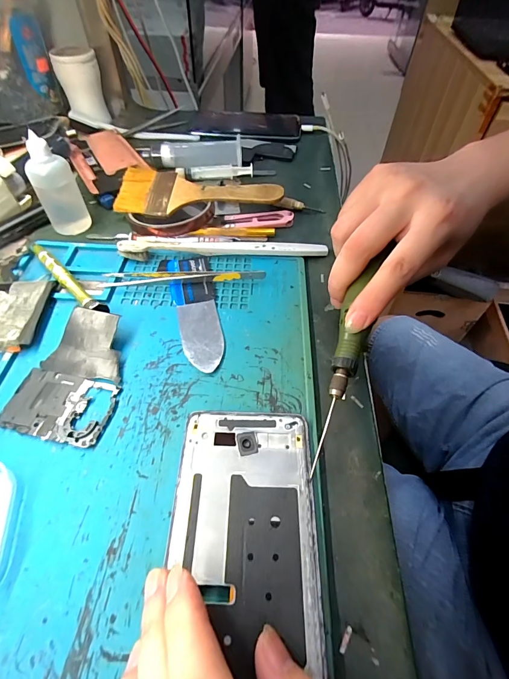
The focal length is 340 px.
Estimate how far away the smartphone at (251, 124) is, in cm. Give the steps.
Edges: (192, 121), (300, 127)
Actual span across the view: about 15.4 cm
Apparent span = sqrt((300 - 192)^2 + (127 - 121)^2) = 108 px
Depth = focal length * actual span / apparent span = 340 * 15.4 / 108 = 48.5 cm
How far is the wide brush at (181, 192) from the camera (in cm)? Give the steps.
Edges: (119, 189), (276, 203)
Actual span across the view: about 15.9 cm
Apparent span = sqrt((276 - 119)^2 + (203 - 189)^2) = 158 px
Depth = focal length * actual span / apparent span = 340 * 15.9 / 158 = 34.2 cm
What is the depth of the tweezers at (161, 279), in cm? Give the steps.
Edges: (81, 283), (264, 272)
Actual span across the view: about 15.1 cm
Apparent span = sqrt((264 - 81)^2 + (283 - 272)^2) = 183 px
Depth = focal length * actual span / apparent span = 340 * 15.1 / 183 = 28.1 cm
